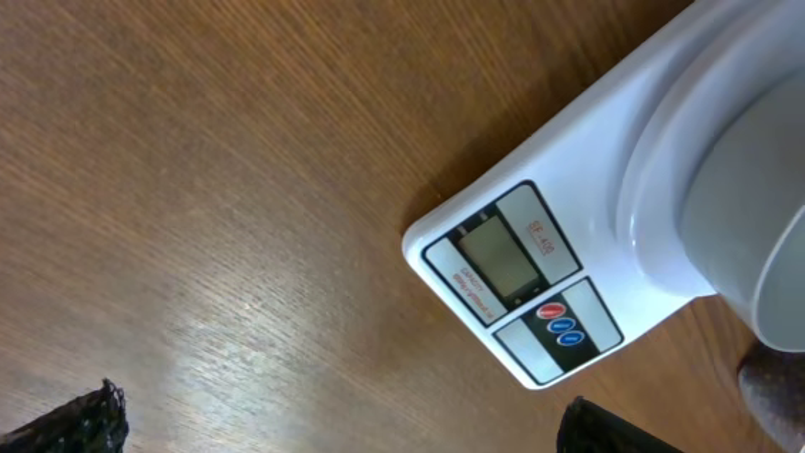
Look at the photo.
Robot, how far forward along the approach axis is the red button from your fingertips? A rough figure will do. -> roughly 13 cm
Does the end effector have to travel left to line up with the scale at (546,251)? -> no
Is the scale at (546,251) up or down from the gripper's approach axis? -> down
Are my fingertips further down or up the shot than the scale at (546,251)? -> down
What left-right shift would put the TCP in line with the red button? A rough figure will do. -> right 11 cm
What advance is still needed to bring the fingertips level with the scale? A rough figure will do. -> roughly 12 cm
